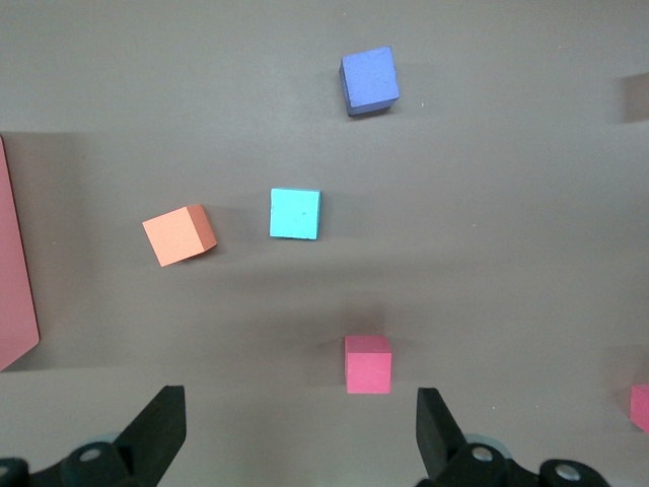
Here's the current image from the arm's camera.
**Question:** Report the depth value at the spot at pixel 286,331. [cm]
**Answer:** 57.3 centimeters

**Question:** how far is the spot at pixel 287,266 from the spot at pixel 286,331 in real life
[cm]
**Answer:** 9.7 centimeters

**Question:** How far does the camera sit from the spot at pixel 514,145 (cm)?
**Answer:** 53.0 centimeters

